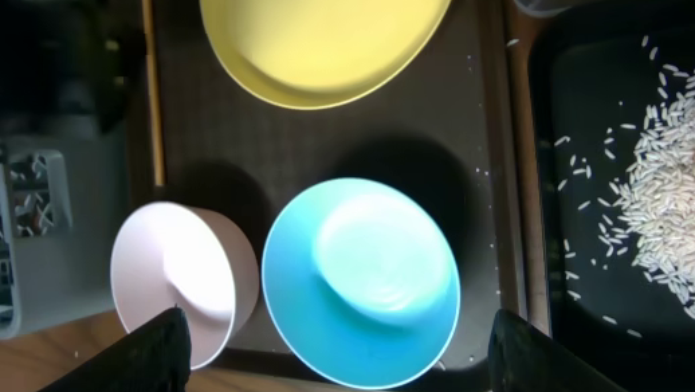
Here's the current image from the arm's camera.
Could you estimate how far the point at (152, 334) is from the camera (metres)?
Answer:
0.088 metres
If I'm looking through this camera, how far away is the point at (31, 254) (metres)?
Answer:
0.303 metres
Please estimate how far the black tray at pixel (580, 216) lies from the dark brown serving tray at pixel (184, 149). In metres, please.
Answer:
0.285 metres
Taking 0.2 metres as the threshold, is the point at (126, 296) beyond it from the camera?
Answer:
yes
